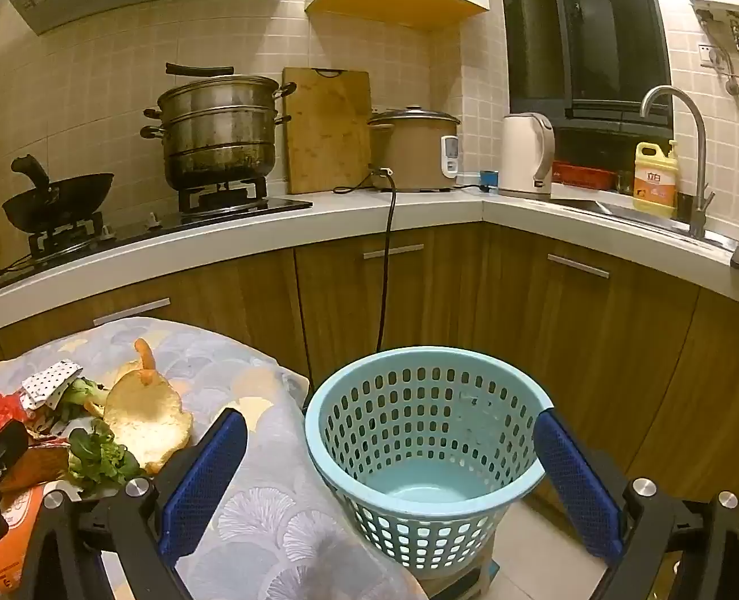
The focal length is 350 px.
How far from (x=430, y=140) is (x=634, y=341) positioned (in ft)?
2.316

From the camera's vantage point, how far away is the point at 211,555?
0.506 ft

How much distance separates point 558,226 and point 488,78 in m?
0.911

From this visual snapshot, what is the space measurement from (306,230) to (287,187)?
599 millimetres

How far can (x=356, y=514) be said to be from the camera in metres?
0.320

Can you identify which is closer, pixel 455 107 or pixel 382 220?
pixel 382 220

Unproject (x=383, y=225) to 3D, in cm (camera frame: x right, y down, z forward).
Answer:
(2.5, -14.3, 65.8)

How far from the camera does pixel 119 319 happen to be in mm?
460

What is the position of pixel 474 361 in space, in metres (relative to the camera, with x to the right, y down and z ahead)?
(0.139, 0.081, 0.447)

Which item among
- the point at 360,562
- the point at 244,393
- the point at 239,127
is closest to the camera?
the point at 360,562

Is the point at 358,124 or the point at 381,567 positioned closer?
the point at 381,567

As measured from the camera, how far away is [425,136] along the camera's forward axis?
0.871 meters

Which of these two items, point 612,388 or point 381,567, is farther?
point 612,388

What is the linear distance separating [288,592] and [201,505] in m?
0.128

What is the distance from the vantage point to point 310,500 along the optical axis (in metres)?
0.210

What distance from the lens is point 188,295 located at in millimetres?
521

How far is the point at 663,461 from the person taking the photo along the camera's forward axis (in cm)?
44.8

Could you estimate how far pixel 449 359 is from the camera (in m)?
0.464

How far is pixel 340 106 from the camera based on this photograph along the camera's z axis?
1.075 meters

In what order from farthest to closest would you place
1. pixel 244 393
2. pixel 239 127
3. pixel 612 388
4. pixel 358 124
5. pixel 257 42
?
1. pixel 358 124
2. pixel 257 42
3. pixel 239 127
4. pixel 612 388
5. pixel 244 393

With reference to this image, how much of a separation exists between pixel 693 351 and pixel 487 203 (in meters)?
0.545

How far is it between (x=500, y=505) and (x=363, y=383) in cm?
25.1

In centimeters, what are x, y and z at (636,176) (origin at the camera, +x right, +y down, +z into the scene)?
(79.1, -38.8, 78.2)
